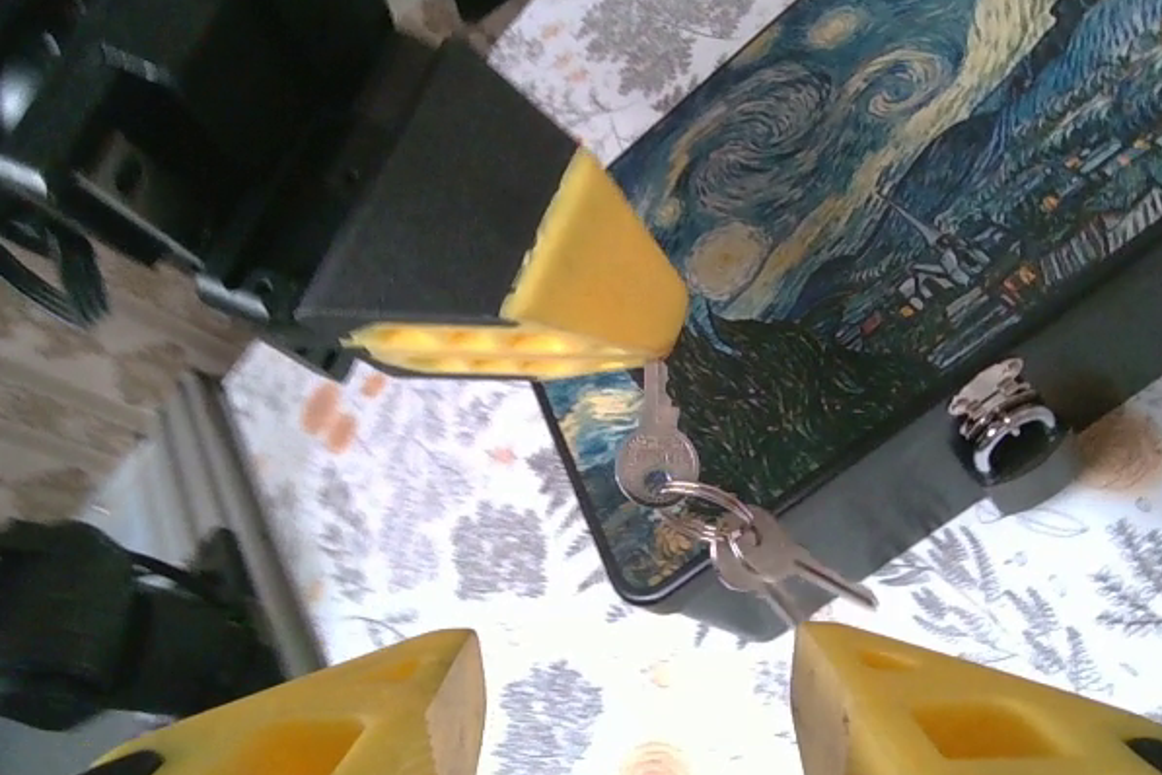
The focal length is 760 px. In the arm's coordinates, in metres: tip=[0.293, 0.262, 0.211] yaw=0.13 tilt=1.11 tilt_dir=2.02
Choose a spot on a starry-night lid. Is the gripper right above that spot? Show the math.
Starry-night lid: at (917, 236)
Spot straight below the gripper: (975, 773)
Error right in the picture ≈ 0.036 m (measured in the arm's xy plane; from this camera angle, the point appears left of the landing spot)
Error up in the picture ≈ 0.135 m
Picture right, in the arm's axes = (cos(yaw), sin(yaw)) = (cos(0.13), sin(0.13)) = (0.992, 0.130)
Picture up, in the arm's axes = (-sin(yaw), cos(yaw)) = (-0.130, 0.992)
Move = error right × picture right + error up × picture up = 0.036 × (0.992, 0.130) + 0.135 × (-0.130, 0.992) = (0.018, 0.139) m
New position = tip + move = (0.293, 0.262) + (0.018, 0.139) = (0.311, 0.401) m
Distance to move = √(0.018² + 0.139²) = 0.140 m
Lined up (within 0.02 m)? 0.140 ≥ 0.02, so no
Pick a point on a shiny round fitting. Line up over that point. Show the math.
Shiny round fitting: at (1003, 419)
Spot straight below the gripper: (975, 773)
Error right in the picture ≈ 0.041 m
Error up in the picture ≈ 0.083 m
Picture right, in the arm's axes = (cos(yaw), sin(yaw)) = (cos(0.13), sin(0.13)) = (0.992, 0.130)
Picture up, in the arm's axes = (-sin(yaw), cos(yaw)) = (-0.130, 0.992)
Move = error right × picture right + error up × picture up = 0.041 × (0.992, 0.130) + 0.083 × (-0.130, 0.992) = (0.030, 0.088) m
New position = tip + move = (0.293, 0.262) + (0.030, 0.088) = (0.323, 0.350) m
Distance to move = √(0.030² + 0.088²) = 0.093 m
Lined up before the move (within 0.02 m)? 0.093 ≥ 0.02, so no
